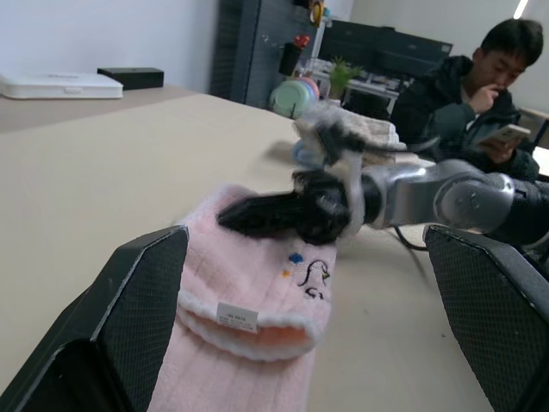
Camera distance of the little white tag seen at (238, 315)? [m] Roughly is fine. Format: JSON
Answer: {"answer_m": 0.20}
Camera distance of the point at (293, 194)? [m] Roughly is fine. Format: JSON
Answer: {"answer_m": 0.30}
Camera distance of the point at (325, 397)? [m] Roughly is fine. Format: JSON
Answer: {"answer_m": 0.19}
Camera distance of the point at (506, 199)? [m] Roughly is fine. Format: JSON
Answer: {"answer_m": 0.30}
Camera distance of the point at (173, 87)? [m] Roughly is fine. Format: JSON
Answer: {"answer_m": 0.87}
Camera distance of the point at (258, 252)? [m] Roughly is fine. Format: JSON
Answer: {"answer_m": 0.27}
